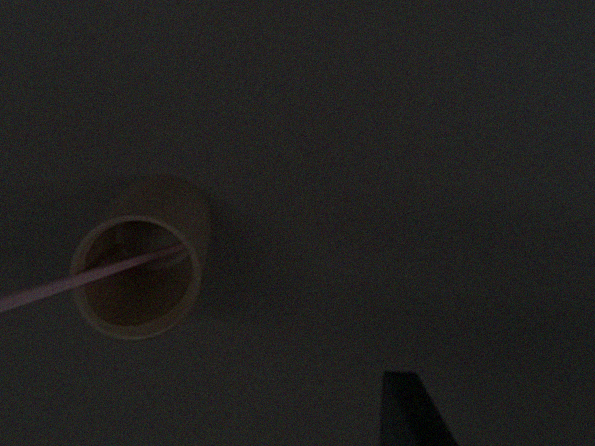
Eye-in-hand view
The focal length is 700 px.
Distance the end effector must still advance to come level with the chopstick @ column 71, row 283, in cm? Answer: Approx. 25.0 cm.
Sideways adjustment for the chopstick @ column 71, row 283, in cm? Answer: It comes to 8.0 cm to the left.
